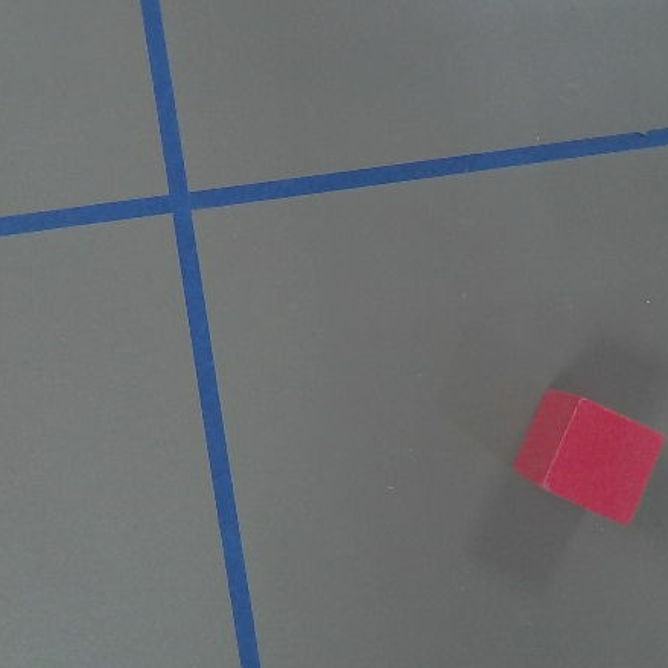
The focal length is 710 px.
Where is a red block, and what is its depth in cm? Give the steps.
Location: (586, 454)
Edge pixels: (529, 428), (648, 480)
Size in pixels = sqrt((648 - 529)**2 + (480 - 428)**2) = 130 px
True size ~ 6.6 cm
Depth = focal length * true size / size in pixels = 710 * 6.6 / 130 = 36.0 cm
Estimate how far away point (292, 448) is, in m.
0.39
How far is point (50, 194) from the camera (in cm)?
37.7
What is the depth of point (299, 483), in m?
0.38
